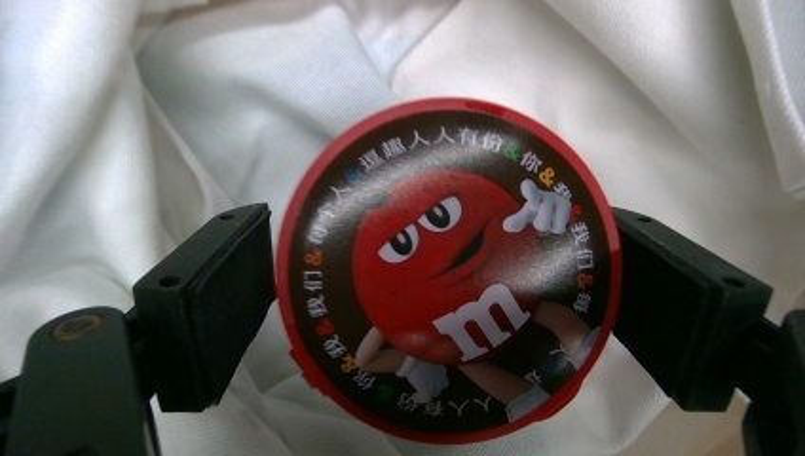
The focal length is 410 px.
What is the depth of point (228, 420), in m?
0.089
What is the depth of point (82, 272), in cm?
10.4
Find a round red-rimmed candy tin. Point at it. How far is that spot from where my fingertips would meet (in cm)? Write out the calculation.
Where the fingertips would meet: pixel (439, 235), depth ≈ 11.2 cm
Round red-rimmed candy tin: pixel (449, 255), depth ≈ 6.9 cm
Ahead = object depth − fingertip depth = 6.9 − 11.2 = -4.3 cm
Right of the fingertips ≈ -0.2 cm
Down from the fingertips ≈ 0.3 cm
Distance = √(ahead² + right² + down²) = √((-4.3)² + (-0.2)² + 0.3²) = 4.3 cm
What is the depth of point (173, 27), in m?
0.142
